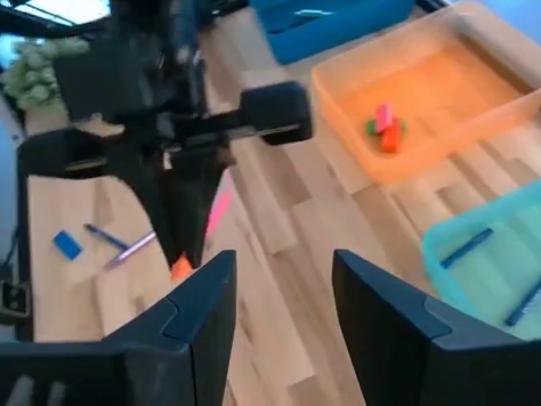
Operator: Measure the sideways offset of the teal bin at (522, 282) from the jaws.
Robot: 10.7 in to the right
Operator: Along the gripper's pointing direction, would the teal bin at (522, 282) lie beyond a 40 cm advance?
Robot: nope
